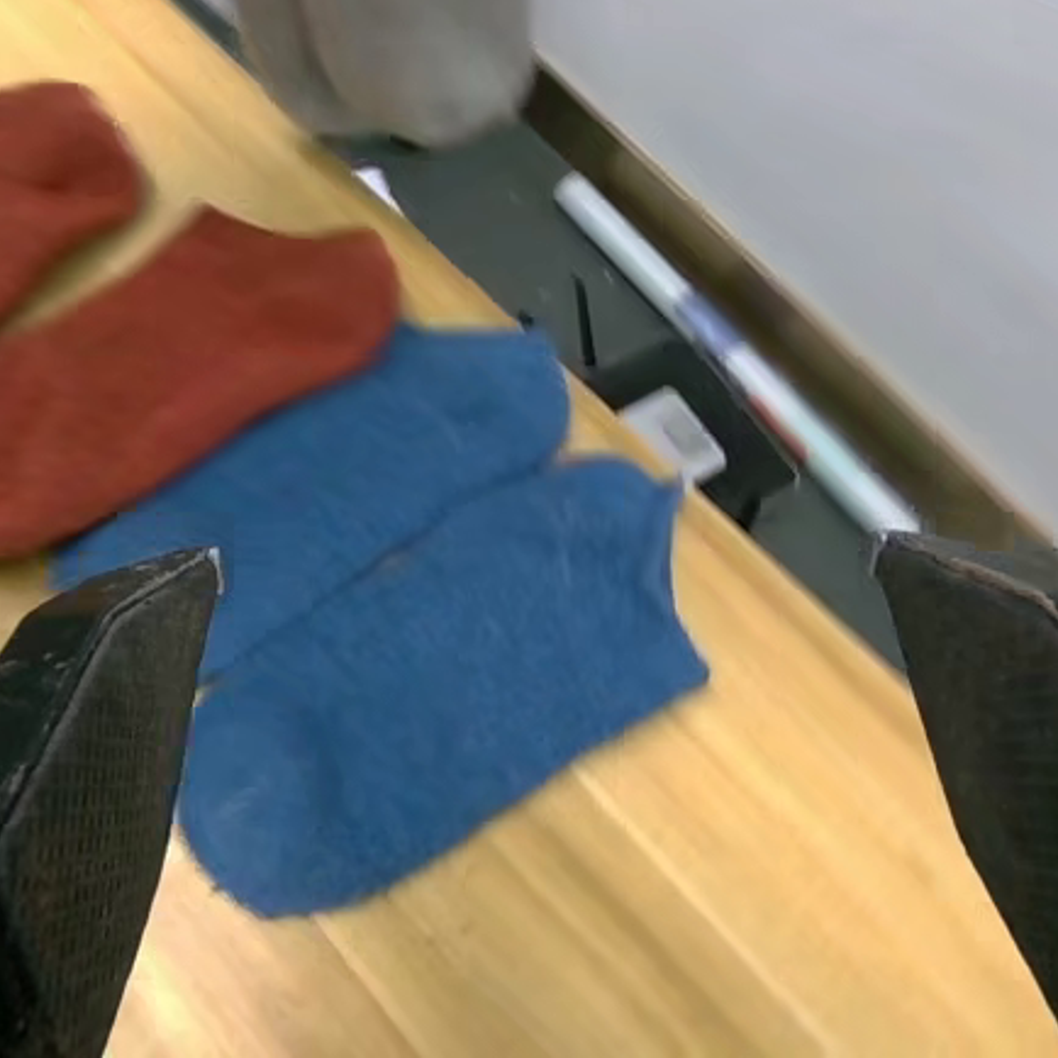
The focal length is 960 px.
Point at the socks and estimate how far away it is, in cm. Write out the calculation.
Location: (422, 669)
Opposite edges: (193, 850), (670, 537)
Size in pixels = sqrt((670 - 193)**2 + (850 - 537)**2) = 571 px
Real size ~ 16.3 cm
Distance = focal length * real size / size in pixels = 960 * 16.3 / 571 = 27.4 cm
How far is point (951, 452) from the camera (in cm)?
103.3
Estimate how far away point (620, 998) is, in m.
0.25
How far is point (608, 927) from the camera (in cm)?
25.4
